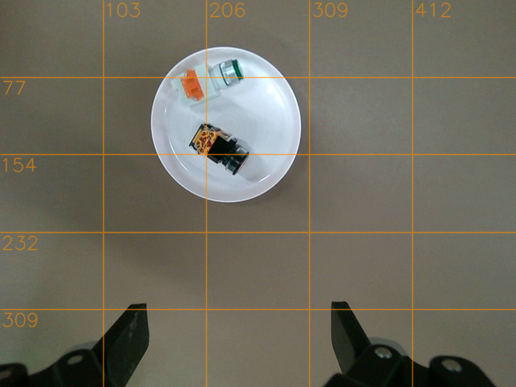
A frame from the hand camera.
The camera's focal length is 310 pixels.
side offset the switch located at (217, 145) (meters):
left: 0.038
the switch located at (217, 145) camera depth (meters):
0.370
